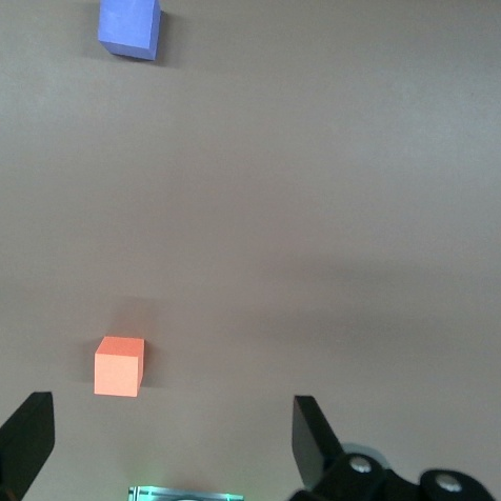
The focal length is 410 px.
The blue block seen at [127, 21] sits 438 millimetres from the gripper's fingertips.
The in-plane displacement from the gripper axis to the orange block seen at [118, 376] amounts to 105 millimetres left and 157 millimetres down.
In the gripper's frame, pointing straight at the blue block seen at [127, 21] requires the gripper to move up.
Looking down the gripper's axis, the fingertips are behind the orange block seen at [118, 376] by 390 millimetres.
